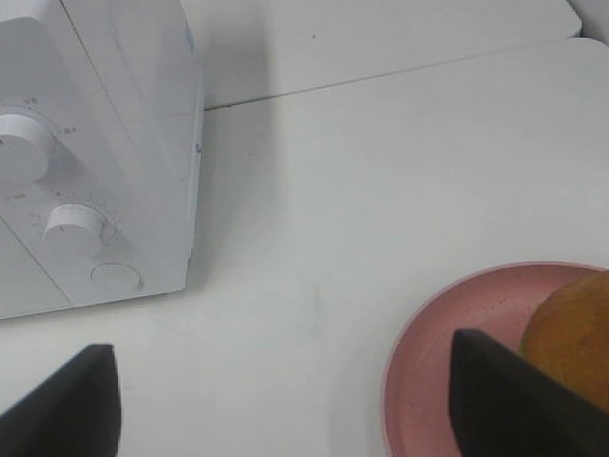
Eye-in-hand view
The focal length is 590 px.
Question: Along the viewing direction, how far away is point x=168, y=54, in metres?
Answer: Measured from the camera, point x=168, y=54 is 0.509 meters away.

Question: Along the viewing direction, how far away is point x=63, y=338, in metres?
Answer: Measured from the camera, point x=63, y=338 is 0.467 meters away.

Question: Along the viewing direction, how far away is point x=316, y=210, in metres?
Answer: Measured from the camera, point x=316, y=210 is 0.509 meters away.

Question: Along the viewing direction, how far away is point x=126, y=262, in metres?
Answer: Measured from the camera, point x=126, y=262 is 0.425 meters away.

